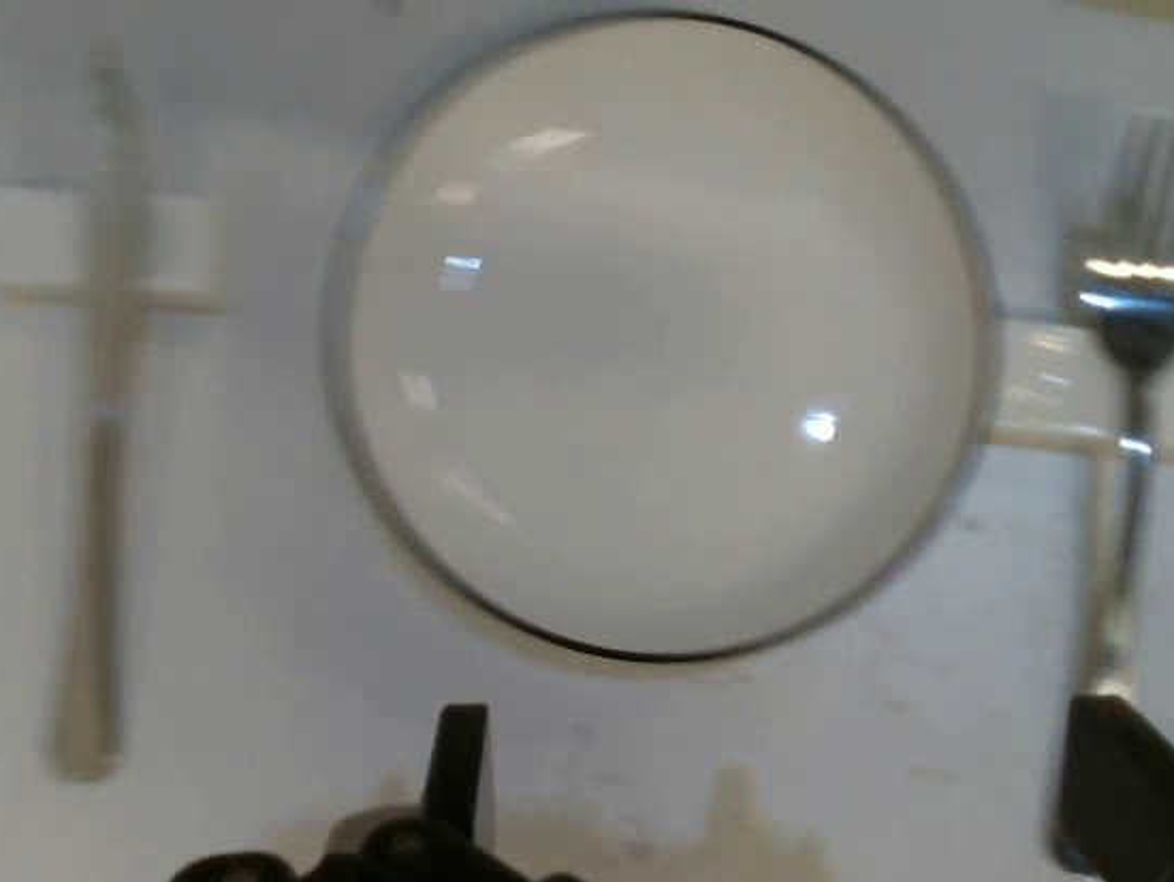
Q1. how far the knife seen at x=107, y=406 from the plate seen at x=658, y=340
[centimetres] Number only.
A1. 17.4

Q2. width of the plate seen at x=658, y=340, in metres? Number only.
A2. 0.191

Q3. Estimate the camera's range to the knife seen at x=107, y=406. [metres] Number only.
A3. 0.409

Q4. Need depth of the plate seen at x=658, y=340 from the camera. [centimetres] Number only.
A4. 38.9

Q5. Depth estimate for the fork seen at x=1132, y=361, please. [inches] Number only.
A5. 14.4

